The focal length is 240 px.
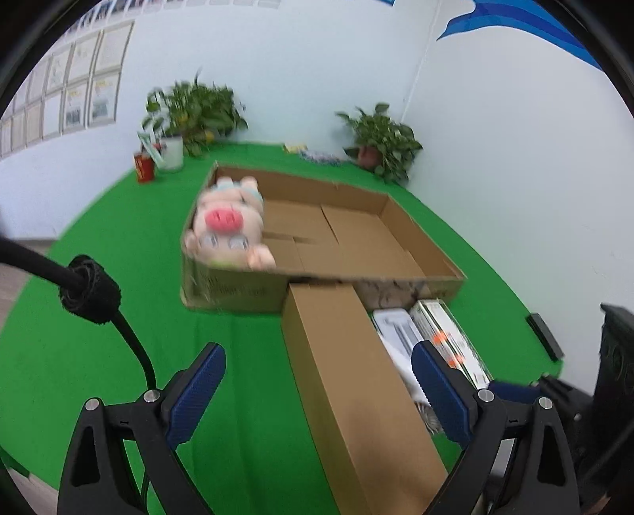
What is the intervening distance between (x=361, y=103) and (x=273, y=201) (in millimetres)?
1015

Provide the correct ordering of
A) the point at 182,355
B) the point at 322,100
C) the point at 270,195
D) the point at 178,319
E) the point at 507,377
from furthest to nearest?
1. the point at 322,100
2. the point at 270,195
3. the point at 507,377
4. the point at 178,319
5. the point at 182,355

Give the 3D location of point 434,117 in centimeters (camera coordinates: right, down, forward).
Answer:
(57.0, -76.7, 89.6)

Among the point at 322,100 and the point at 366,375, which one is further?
the point at 322,100

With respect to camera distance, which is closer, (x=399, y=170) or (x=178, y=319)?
(x=178, y=319)

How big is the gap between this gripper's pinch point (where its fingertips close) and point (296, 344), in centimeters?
14.1

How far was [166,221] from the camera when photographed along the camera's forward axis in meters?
0.428

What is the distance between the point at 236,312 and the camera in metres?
0.311

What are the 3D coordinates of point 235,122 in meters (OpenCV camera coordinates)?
(-0.420, -0.784, 1.018)

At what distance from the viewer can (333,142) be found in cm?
126.5

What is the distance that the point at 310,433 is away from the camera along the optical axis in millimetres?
213

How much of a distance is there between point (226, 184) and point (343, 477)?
444 millimetres

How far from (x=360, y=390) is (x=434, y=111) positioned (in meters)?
1.253

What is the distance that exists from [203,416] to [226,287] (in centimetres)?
15.4

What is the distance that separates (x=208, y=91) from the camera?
32.04 inches

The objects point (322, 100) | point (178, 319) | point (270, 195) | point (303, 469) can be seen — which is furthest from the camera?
point (322, 100)

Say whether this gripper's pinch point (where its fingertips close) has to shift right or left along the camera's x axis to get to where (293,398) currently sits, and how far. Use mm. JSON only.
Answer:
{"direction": "left", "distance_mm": 25}

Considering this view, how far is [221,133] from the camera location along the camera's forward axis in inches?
40.49

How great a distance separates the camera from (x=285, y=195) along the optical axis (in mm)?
610

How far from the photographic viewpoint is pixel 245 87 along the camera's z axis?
93.6 cm

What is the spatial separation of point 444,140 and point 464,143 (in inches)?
4.59

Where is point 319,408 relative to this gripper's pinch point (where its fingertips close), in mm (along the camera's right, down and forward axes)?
(3, 89, 70)

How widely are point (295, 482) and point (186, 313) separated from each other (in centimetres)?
24.1

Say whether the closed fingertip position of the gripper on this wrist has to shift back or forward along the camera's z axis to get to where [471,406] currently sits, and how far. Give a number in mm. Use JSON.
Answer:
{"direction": "back", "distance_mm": 72}

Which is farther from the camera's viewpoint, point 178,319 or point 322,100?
point 322,100

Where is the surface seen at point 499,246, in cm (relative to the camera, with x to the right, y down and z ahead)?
(63.4, -9.8, 66.5)

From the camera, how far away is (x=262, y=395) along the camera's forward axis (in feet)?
0.766
